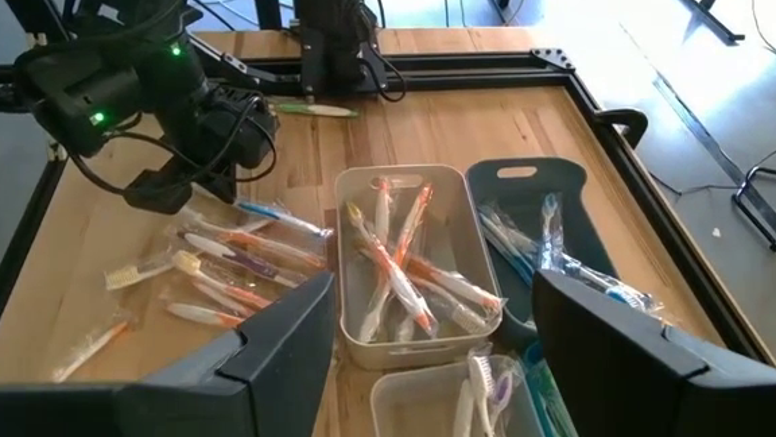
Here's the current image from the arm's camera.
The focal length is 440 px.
Operator: From fingertips to the teal bin located at (553, 184), what's the distance? No need to be exact.
Robot: 431 mm
